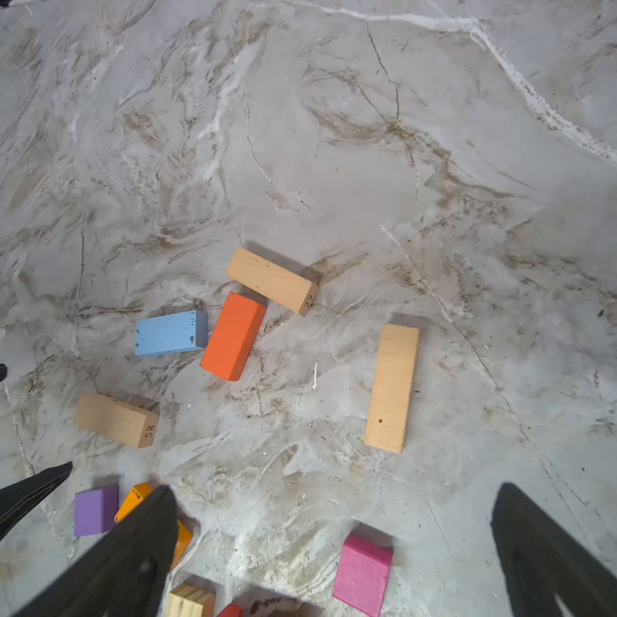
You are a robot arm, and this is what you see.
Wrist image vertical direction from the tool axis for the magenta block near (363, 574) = down
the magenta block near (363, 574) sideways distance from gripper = right: 1.8 cm
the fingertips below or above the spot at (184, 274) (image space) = below
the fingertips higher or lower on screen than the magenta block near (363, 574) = higher
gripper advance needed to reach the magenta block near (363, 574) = 5.5 cm
